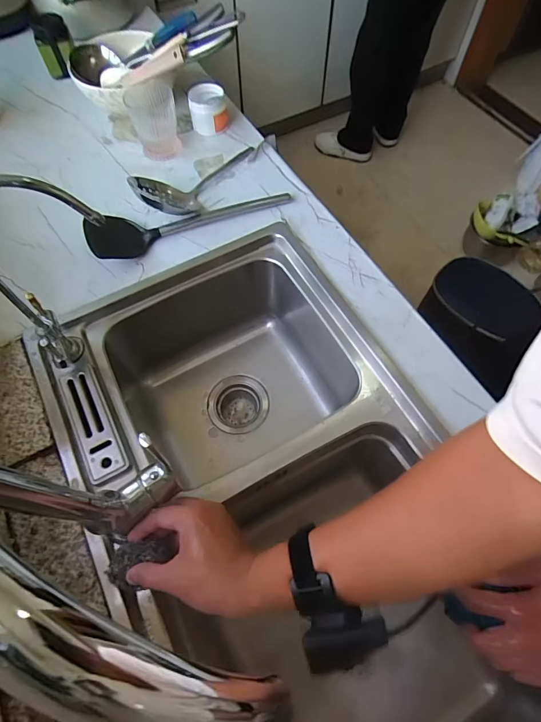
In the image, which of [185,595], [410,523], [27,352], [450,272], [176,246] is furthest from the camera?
[450,272]

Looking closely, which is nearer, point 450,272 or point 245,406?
point 245,406

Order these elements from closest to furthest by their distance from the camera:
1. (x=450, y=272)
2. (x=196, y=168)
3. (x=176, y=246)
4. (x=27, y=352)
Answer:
(x=27, y=352)
(x=176, y=246)
(x=196, y=168)
(x=450, y=272)

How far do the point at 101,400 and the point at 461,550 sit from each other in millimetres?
434

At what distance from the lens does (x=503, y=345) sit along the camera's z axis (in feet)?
3.710

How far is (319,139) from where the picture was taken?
186.8 centimetres

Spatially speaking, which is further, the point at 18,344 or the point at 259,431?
the point at 259,431

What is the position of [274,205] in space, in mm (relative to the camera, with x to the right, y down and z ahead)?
(6, -268, 672)

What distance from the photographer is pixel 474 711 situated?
1.726 ft

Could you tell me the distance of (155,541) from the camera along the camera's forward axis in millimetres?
412

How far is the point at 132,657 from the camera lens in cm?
11.4

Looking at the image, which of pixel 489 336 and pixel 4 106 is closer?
pixel 4 106

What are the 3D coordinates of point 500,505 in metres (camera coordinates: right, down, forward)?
(0.155, 0.098, 0.265)

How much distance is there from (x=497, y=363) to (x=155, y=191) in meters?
0.989

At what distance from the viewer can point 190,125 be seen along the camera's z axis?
2.599ft

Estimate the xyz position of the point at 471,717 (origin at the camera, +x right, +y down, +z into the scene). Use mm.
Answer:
(269, 477, 525)

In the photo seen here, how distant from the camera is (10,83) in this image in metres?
0.926

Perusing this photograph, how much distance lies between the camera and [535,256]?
1.488 m

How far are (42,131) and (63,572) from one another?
0.876 metres

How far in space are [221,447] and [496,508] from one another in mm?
474

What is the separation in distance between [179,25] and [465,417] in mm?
906

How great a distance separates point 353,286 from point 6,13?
1352 millimetres

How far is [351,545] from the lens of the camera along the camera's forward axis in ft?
1.018
